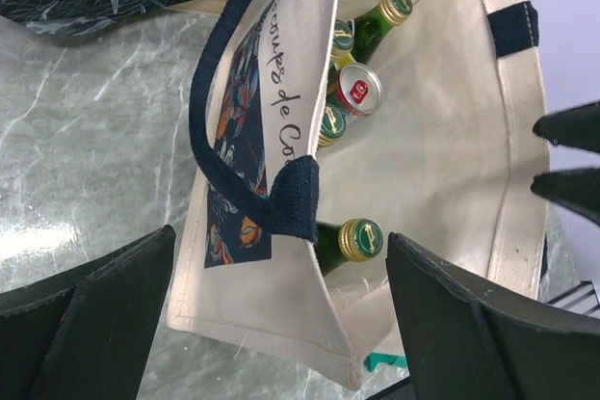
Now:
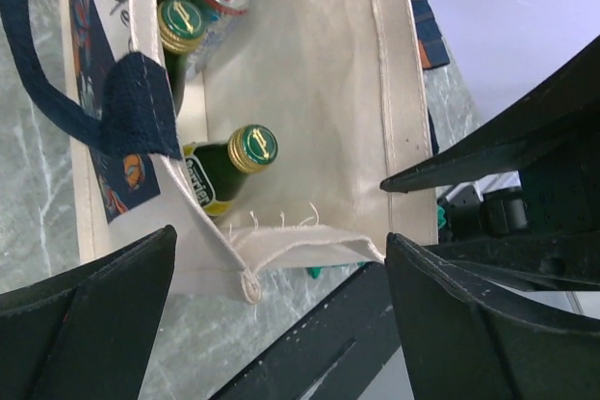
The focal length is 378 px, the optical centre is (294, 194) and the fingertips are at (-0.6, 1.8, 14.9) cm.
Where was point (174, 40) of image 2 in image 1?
[321, 138]
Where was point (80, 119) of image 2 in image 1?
[243, 190]
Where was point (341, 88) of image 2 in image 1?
[459, 195]
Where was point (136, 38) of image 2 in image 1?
[310, 144]
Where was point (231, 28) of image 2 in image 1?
[353, 124]
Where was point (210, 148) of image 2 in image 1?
[318, 228]
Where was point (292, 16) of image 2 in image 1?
[419, 127]
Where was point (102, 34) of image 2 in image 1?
[259, 117]
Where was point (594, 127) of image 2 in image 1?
out of view
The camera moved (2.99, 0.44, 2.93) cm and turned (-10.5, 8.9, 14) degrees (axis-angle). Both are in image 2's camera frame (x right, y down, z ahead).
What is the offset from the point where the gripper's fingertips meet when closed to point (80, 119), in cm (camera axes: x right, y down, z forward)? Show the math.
In image 1: (243, 190)
Lens distortion: small
With the camera's turn undone = (243, 190) rotated by (10.5, -8.9, -14) degrees = (172, 140)
Parallax in x = 172 - 80 = 92 px
Pixels from centre = 172 - 294 = -122 px
Depth = (focal length × move right - pixels from centre × move ahead) / parallax = (378 × 2.99 - (-122) × 2.93) / 92 = (1130.22 - (-357.46)) / 92 = 1487.68 / 92 = 16.2 cm
Right of the camera ≈ -9.3 cm
Down from the camera ≈ -3.3 cm
From the fingertips = (right, down, depth) - fingertips = (-9.3, -3.3, 16.2) - (-0.6, 1.8, 14.9) = (-8.7, -5.1, 1.3) cm
If I closed now, would that point be between the fingertips? no
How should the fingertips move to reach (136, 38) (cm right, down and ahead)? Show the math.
In image 1: (310, 144)
Lens distortion: small
With the camera's turn undone = (310, 144) rotated by (10.5, -8.9, -14) degrees = (229, 76)
Parallax in x = 229 - 136 = 93 px
Pixels from centre = 229 - 294 = -65 px
Depth = (focal length × move right - pixels from centre × move ahead) / parallax = (378 × 2.99 - (-65) × 2.93) / 93 = (1130.22 - (-190.45)) / 93 = 1320.67 / 93 = 14.2 cm
Right of the camera = (x - centre x) × depth / focal length = (136 - 294) × 14.2 / 378 = -5.9 cm
Down from the camera = (y - centre y) × depth / focal length = (38 - 194) × 14.2 / 378 = -5.9 cm
From the fingertips = (right, down, depth) - fingertips = (-5.9, -5.9, 14.2) - (-0.6, 1.8, 14.9) = (-5.3, -7.7, -0.7) cm
If I closed now, would that point be between the fingertips? no
